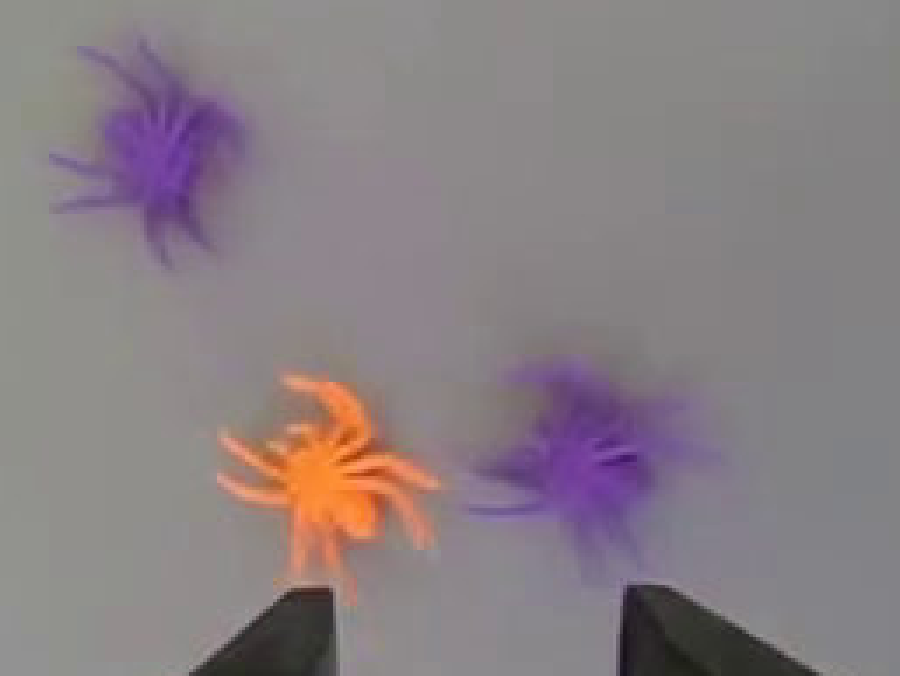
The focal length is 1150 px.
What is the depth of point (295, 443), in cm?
17.8
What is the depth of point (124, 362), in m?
0.182
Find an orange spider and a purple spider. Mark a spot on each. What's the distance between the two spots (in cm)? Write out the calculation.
Orange spider: pixel (327, 478), depth: about 17.7 cm
Purple spider: pixel (586, 453), depth: about 16.4 cm
Difference across the image: about 3.8 cm
Depth difference = 17.7 - 16.4 = 1.3 cm
Total distance = sqrt(difference across the image^2 + depth difference^2) = sqrt(3.8^2 + 1.3^2) = 4.0 cm
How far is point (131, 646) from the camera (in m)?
0.196
